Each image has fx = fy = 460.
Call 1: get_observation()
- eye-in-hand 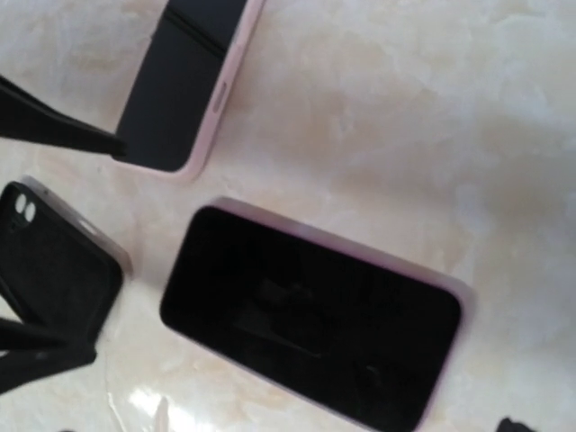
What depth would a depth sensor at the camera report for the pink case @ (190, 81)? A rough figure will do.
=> Estimated at 267 millimetres.
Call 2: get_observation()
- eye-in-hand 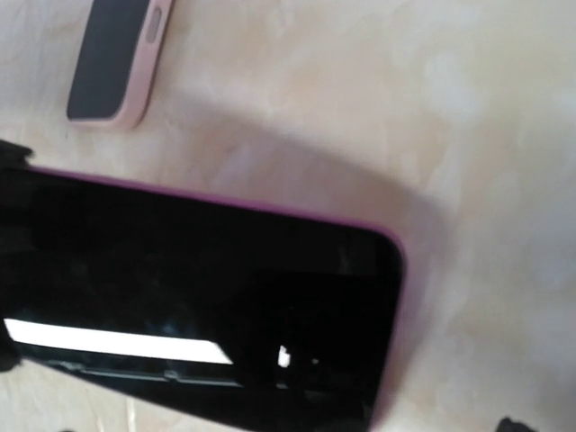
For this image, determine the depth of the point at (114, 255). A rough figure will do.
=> Around 136 millimetres.
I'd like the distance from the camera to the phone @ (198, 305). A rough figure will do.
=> Depth: 132 millimetres.
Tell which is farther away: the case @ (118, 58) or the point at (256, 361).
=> The farther one is the case @ (118, 58).
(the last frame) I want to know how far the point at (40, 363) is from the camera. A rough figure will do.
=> Around 147 millimetres.
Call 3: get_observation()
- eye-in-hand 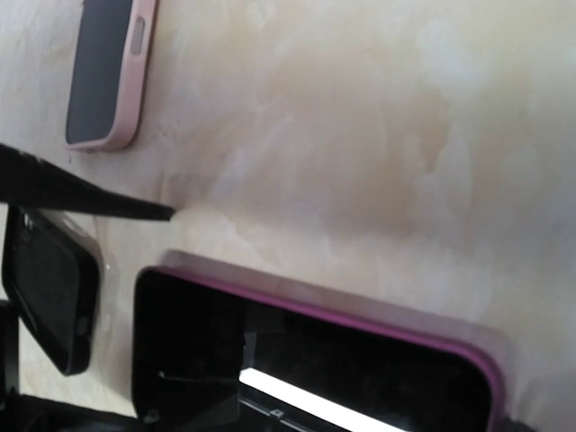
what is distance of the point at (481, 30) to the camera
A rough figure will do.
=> The depth is 107 millimetres.
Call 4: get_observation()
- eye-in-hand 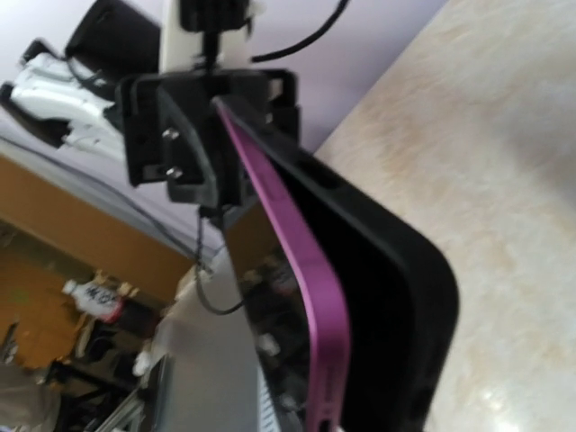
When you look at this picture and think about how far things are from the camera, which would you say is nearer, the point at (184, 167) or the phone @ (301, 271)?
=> The phone @ (301, 271), it seems.
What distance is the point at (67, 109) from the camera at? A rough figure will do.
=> It's 427 millimetres away.
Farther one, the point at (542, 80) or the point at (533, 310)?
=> My answer is the point at (542, 80).
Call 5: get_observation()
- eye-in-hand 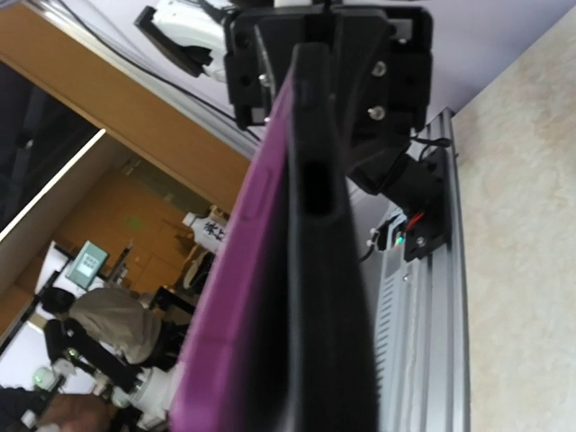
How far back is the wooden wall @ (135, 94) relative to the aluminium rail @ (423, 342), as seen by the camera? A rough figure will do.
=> The wooden wall @ (135, 94) is 1117 millimetres farther back.
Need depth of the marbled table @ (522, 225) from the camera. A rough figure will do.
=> Its depth is about 409 millimetres.
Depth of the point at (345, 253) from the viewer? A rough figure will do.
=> I'd say 72 millimetres.
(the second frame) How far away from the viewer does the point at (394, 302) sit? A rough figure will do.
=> It's about 123 millimetres away.
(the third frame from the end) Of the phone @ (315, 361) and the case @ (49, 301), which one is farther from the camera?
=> The case is more distant.
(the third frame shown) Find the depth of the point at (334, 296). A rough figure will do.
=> The camera is 134 millimetres from the point at (334, 296).
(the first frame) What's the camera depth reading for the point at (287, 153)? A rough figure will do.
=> It's 243 millimetres away.
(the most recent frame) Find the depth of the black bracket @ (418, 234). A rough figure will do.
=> Looks like 549 millimetres.
